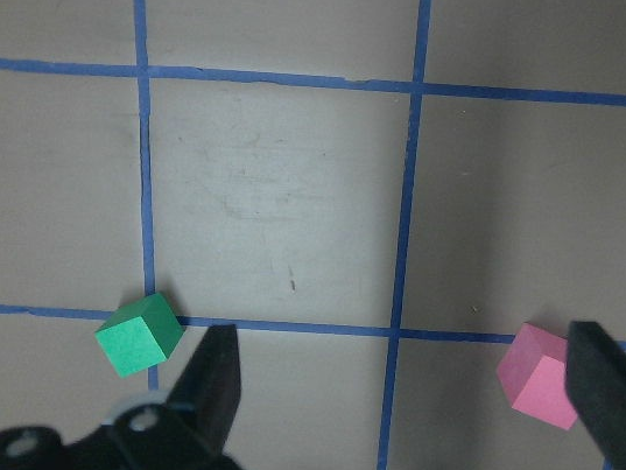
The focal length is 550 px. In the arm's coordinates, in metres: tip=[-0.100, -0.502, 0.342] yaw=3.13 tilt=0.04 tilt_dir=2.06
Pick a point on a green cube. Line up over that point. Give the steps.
Green cube: at (139, 336)
Spot straight below the gripper: (377, 155)
Error right in the image ≈ -0.215 m
Error up in the image ≈ -0.152 m
Image right, in the arm's axes = (cos(yaw), sin(yaw)) = (cos(3.13), sin(3.13)) = (-1.000, 0.012)
Image up, in the arm's axes = (-sin(yaw), cos(yaw)) = (-0.012, -1.000)
Move = error right × image right + error up × image up = -0.215 × (-1.000, 0.012) + (-0.152) × (-0.012, -1.000) = (0.217, 0.149) m
Goal = tip + move = (-0.100, -0.502) + (0.217, 0.149) = (0.117, -0.353) m
Length of the move = √(0.217² + 0.149²) = 0.263 m
Lined up before moving (within 0.02 m)? 0.263 ≥ 0.02, so no
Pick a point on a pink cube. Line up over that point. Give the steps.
Pink cube: at (530, 371)
Spot straight below the gripper: (377, 155)
Error right in the image ≈ 0.133 m
Error up in the image ≈ -0.187 m
Image right, in the arm's axes = (cos(yaw), sin(yaw)) = (cos(3.13), sin(3.13)) = (-1.000, 0.012)
Image up, in the arm's axes = (-sin(yaw), cos(yaw)) = (-0.012, -1.000)
Move = error right × image right + error up × image up = 0.133 × (-1.000, 0.012) + (-0.187) × (-0.012, -1.000) = (-0.131, 0.189) m
Goal = tip + move = (-0.100, -0.502) + (-0.131, 0.189) = (-0.231, -0.313) m
Length of the move = √((-0.131)² + 0.189²) = 0.230 m
Lined up before moving (within 0.02 m)? 0.230 ≥ 0.02, so no
